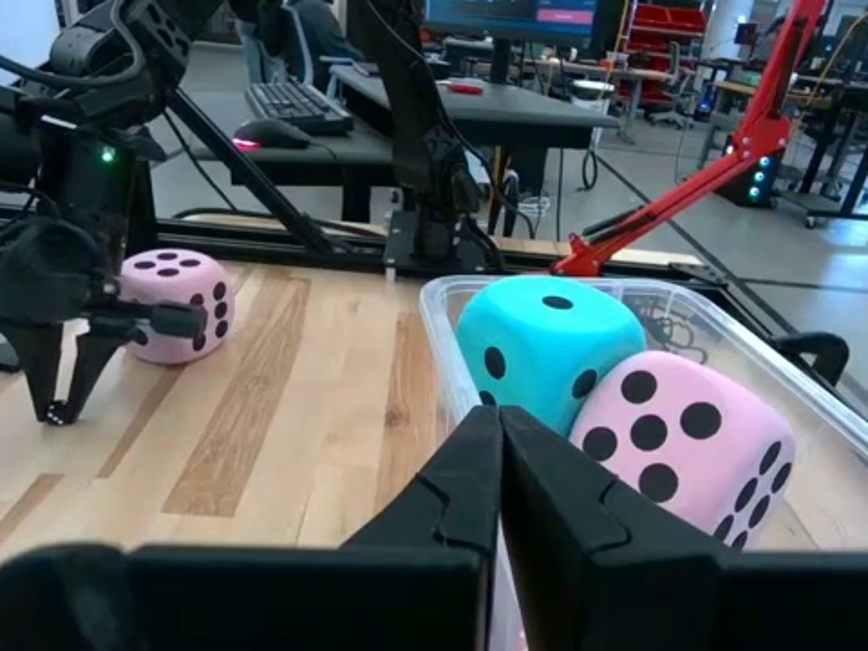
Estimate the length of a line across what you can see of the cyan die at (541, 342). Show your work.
Actual span ~ 7.8 cm
Endpoints: (482, 290), (592, 387)
Span in pixels = sqrt((592 - 482)**2 + (387 - 290)**2) = 147 px
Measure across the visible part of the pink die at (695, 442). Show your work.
Actual span ~ 9.7 cm
Endpoints: (601, 384), (781, 495)
Span in pixels = sqrt((781 - 601)**2 + (495 - 384)**2) = 211 px
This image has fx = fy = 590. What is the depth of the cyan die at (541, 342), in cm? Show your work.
Distance = focal length * actual span / span in pixels = 590 * 7.8 / 147 = 31.3 cm
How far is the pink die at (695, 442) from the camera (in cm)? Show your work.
Distance = focal length * actual span / span in pixels = 590 * 9.7 / 211 = 27.1 cm
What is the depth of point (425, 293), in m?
0.35
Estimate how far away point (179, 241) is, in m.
0.72
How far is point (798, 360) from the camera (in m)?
0.61
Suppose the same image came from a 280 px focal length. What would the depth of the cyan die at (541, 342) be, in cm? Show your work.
Distance = focal length * actual span / span in pixels = 280 * 7.8 / 147 = 14.9 cm
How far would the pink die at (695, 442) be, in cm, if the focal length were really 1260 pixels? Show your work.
Distance = focal length * actual span / span in pixels = 1260 * 9.7 / 211 = 57.9 cm
